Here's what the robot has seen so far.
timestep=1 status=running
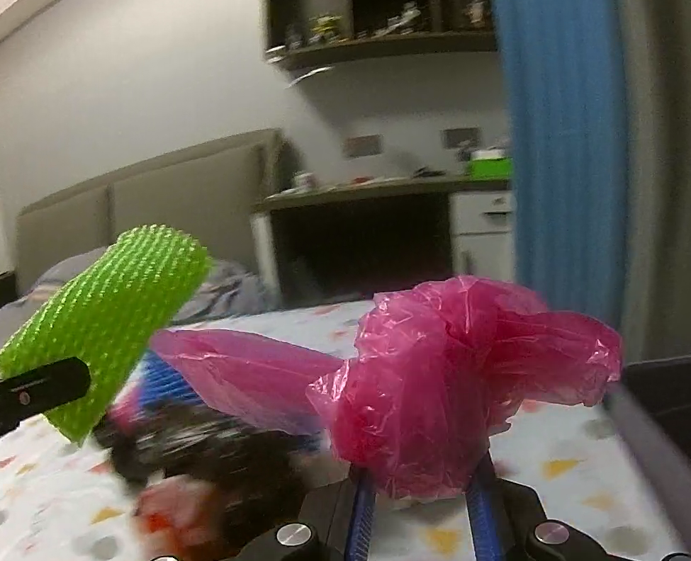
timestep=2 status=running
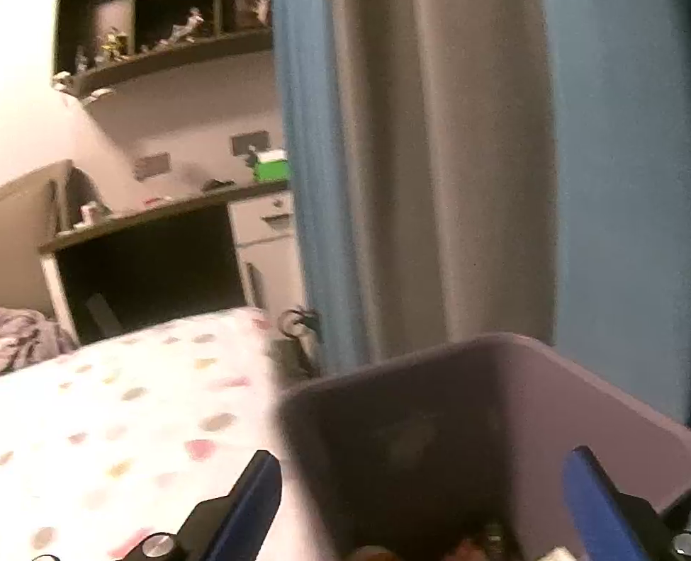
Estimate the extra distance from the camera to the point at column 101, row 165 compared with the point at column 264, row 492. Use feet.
5.4

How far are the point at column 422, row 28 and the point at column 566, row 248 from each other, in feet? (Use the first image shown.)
4.3

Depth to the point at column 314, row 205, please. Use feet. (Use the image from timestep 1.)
5.8

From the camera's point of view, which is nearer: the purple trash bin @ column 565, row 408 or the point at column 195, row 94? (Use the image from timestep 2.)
purple trash bin @ column 565, row 408

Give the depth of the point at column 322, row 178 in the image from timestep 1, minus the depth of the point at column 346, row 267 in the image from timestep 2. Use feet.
4.8

